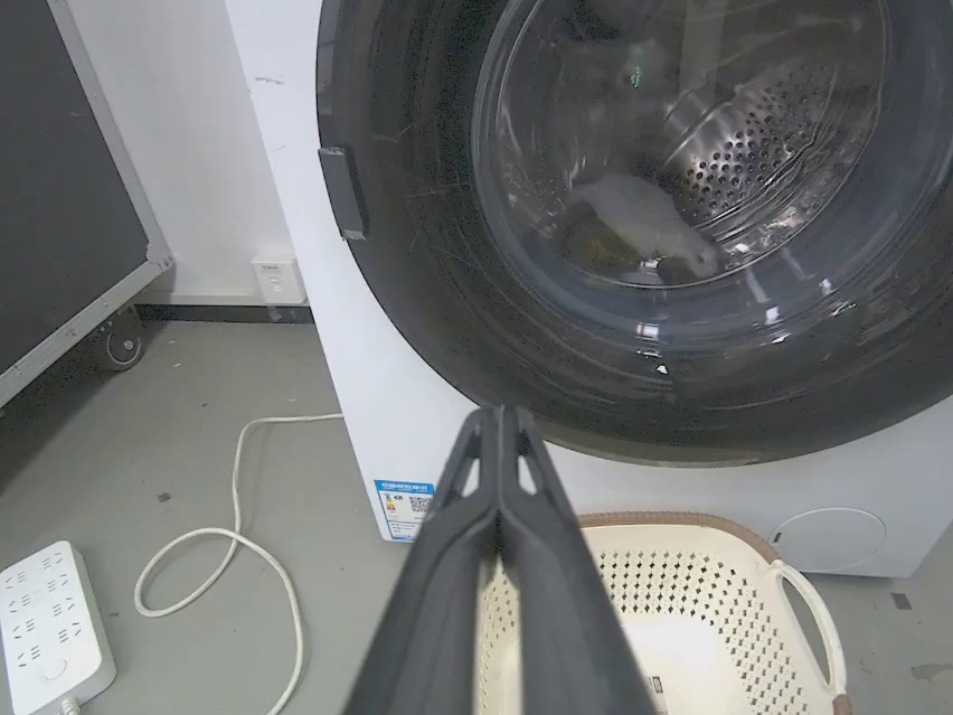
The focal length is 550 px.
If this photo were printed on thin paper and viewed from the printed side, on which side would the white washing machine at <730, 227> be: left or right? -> Right
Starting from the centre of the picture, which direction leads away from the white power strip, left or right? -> Right
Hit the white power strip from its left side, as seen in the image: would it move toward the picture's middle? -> Yes
